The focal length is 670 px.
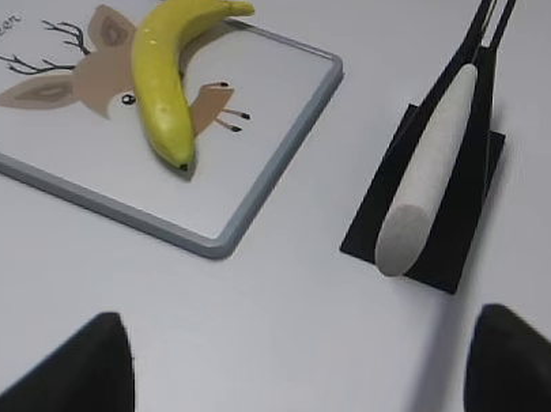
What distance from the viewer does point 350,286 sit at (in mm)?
409

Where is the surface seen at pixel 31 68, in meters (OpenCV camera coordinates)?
(-0.180, -0.102, 0.512)

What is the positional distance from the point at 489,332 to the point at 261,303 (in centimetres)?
29.6

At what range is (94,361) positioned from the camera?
100 millimetres

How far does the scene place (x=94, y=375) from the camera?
10.0 centimetres

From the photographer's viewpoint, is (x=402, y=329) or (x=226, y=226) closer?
(x=402, y=329)

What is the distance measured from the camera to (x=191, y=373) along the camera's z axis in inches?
14.48

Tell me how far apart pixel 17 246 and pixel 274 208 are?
16.0 centimetres

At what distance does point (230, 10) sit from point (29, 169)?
0.207 m

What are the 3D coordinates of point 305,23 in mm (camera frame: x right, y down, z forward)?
(26, -155, 571)

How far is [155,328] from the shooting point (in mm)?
385

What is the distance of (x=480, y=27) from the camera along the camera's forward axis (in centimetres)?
38.2

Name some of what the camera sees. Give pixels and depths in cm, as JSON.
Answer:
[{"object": "stand", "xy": [464, 215], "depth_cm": 44.5}]

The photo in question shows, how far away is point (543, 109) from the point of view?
0.522 meters

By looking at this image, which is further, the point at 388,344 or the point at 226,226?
the point at 226,226

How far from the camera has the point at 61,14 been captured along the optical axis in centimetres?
55.6

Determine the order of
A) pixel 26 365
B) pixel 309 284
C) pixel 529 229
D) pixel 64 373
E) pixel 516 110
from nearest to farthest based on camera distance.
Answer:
1. pixel 64 373
2. pixel 26 365
3. pixel 309 284
4. pixel 529 229
5. pixel 516 110

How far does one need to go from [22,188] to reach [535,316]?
1.097 feet
